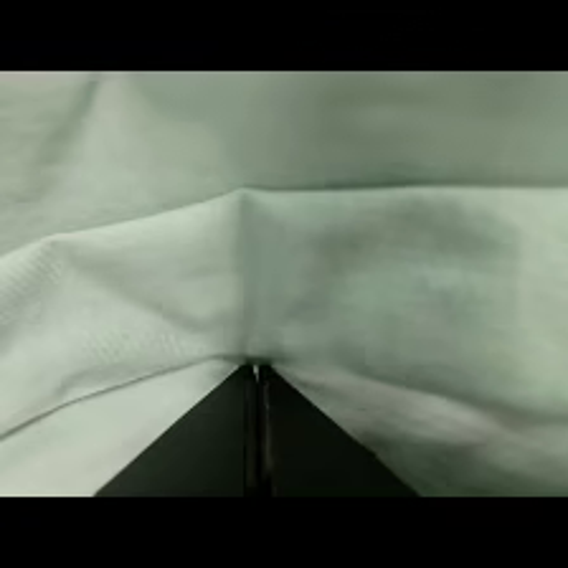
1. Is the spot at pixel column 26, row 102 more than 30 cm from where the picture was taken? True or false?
False
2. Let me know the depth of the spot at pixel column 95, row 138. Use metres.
0.148 m
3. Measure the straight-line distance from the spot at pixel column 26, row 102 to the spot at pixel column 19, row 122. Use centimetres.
0.5 cm
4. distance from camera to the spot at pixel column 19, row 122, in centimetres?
14.4 cm
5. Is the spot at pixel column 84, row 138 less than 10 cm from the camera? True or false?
False
